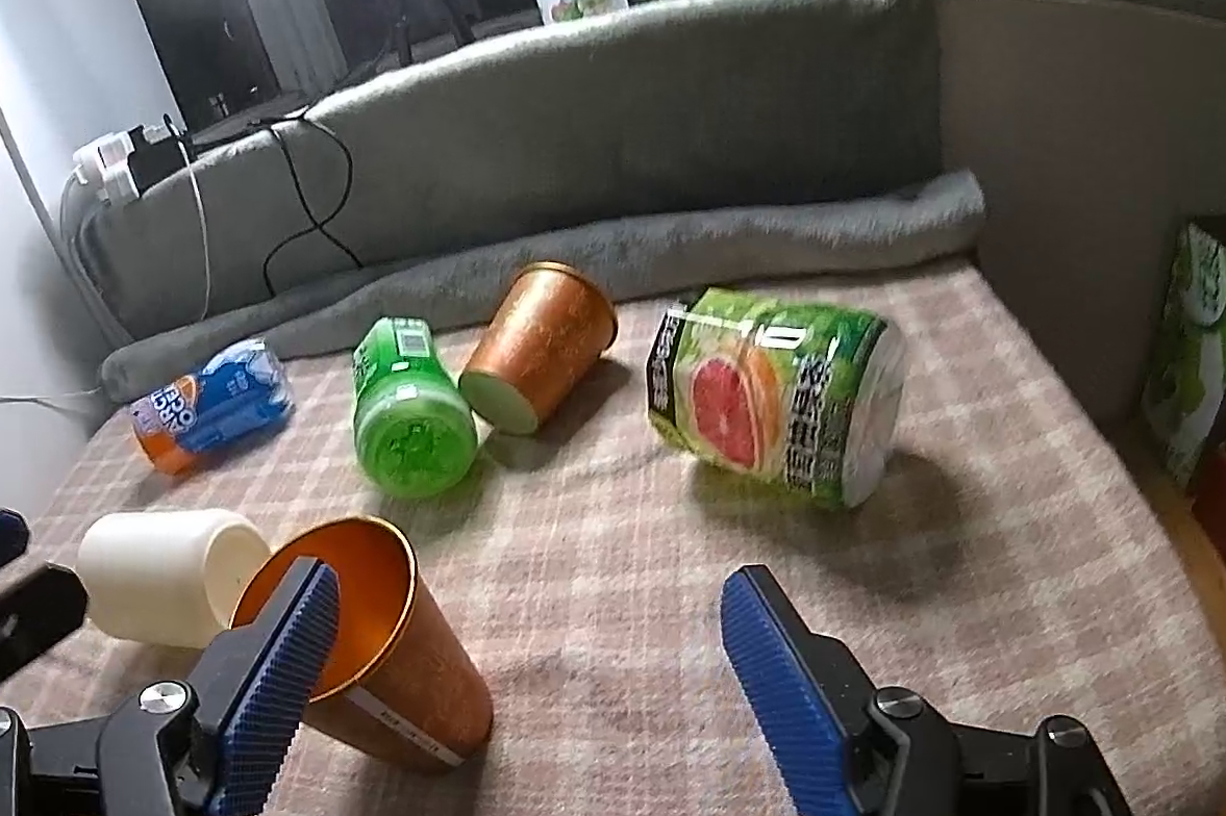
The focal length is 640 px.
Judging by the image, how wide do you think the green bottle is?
5.9 cm.
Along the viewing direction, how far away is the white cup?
24.9 cm.
